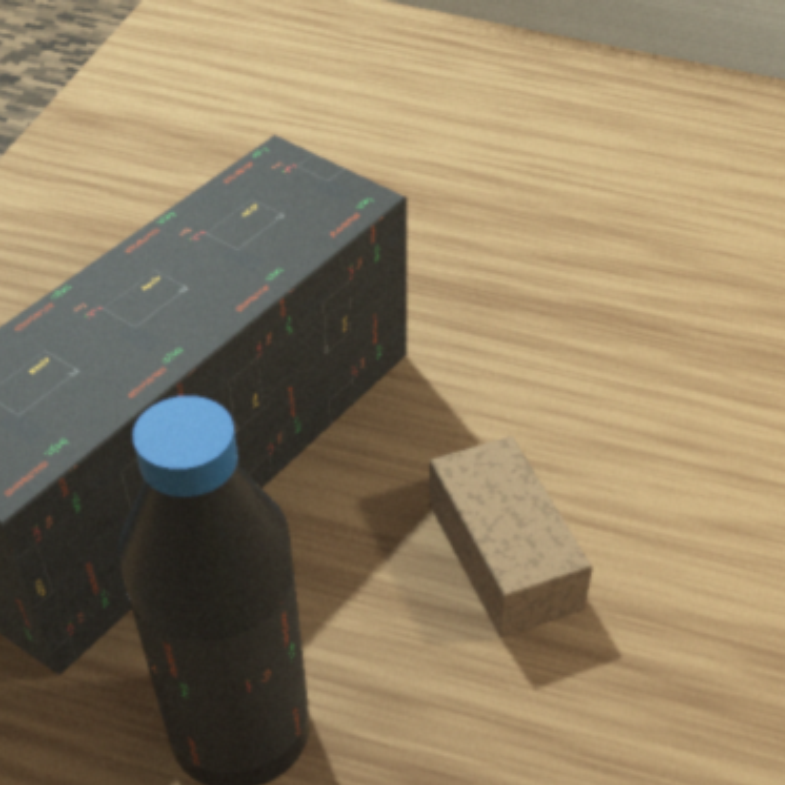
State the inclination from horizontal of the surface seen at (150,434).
roughly 0°

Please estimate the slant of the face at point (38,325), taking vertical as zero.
roughly 90°

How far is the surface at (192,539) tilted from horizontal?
roughly 66°

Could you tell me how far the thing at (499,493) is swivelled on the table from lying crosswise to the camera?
roughly 69°

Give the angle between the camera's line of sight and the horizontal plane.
roughly 45°

